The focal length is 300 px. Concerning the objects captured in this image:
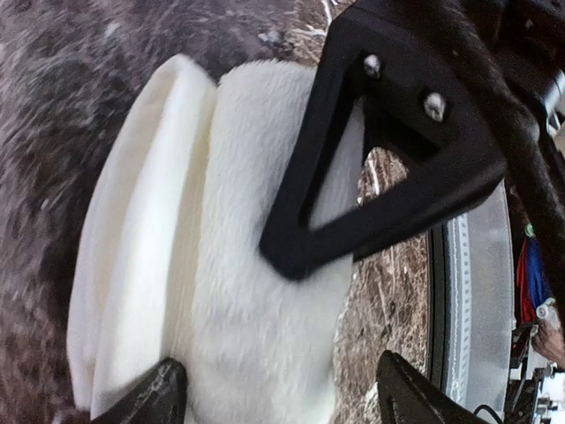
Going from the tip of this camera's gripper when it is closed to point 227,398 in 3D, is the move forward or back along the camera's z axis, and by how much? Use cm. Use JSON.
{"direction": "back", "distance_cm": 1.7}

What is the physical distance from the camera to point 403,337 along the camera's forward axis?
196mm

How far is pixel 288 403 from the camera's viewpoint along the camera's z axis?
7.5 cm

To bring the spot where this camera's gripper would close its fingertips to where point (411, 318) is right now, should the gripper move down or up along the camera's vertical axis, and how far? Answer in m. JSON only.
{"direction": "down", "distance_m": 0.026}

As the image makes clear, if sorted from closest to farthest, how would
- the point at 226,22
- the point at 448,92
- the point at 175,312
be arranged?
the point at 448,92, the point at 175,312, the point at 226,22

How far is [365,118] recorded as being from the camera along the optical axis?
0.09 meters

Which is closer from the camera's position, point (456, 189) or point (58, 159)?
point (456, 189)

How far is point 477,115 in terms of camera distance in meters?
0.06

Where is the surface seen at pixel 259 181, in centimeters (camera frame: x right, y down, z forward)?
(-0.4, -0.9, 8.4)

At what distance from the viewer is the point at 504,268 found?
0.47m

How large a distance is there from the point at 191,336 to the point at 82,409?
5.3cm

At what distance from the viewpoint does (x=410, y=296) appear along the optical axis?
0.683 feet

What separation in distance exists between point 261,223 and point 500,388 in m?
0.67

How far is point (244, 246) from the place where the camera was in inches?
3.22

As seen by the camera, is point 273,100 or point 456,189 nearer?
point 456,189

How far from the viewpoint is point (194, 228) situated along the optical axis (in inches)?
3.26

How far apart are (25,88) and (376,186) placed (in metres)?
0.20

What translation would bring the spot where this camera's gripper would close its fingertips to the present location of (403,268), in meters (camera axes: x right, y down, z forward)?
(0.092, -0.013, 0.115)

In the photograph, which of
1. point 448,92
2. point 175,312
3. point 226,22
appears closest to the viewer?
point 448,92

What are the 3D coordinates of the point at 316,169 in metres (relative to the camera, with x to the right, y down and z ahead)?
(0.011, -0.012, 0.080)

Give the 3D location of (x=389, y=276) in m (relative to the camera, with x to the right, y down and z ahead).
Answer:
(0.078, 0.043, 0.193)

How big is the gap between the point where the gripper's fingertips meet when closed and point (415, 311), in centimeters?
16.1

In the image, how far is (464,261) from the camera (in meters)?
0.29

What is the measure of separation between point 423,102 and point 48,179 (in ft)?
0.38

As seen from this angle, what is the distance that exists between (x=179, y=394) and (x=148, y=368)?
0.01 metres

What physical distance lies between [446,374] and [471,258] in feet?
0.48
